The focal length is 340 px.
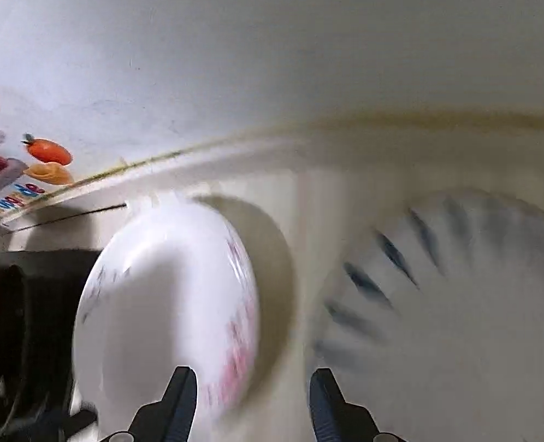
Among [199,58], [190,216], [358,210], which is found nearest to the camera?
[199,58]

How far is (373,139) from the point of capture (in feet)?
0.699

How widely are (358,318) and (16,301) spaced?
39.4 centimetres

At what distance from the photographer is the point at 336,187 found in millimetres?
245

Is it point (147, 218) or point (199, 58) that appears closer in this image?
point (199, 58)

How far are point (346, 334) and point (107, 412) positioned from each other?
0.243 m

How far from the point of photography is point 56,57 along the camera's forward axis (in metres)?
0.177

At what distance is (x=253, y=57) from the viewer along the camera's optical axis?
0.172 metres

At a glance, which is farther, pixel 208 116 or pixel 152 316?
pixel 152 316

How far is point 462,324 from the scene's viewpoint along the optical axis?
0.167m

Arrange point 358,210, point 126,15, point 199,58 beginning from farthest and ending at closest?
point 358,210 > point 199,58 > point 126,15

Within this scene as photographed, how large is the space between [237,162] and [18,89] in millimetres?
205

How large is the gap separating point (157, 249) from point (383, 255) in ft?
0.669

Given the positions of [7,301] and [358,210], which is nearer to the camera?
[358,210]

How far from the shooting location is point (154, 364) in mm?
258

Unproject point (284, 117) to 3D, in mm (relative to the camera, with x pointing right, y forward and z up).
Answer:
(9, 219, 70)

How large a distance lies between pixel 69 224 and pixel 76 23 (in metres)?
0.384

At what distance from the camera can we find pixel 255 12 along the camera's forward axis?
5.59 inches

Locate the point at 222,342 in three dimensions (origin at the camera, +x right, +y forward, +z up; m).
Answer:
(-0.036, 0.233, -0.089)

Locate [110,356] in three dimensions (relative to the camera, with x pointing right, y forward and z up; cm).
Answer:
(-16.2, 28.6, -13.0)

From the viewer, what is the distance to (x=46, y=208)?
0.444m

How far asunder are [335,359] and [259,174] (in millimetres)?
160

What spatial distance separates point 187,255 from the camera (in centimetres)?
28.5
